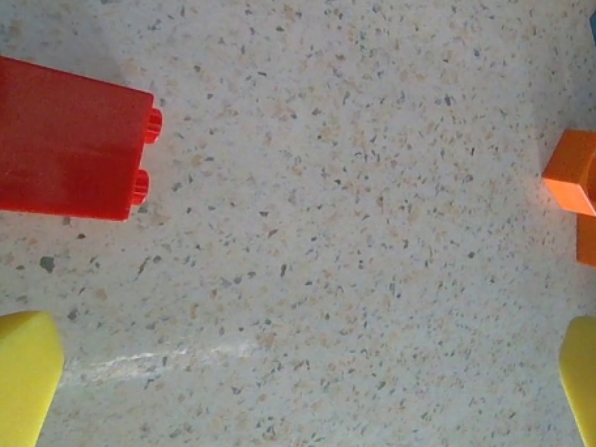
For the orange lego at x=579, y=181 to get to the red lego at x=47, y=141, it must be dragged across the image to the left.
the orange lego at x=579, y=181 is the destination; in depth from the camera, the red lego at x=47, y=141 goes farther
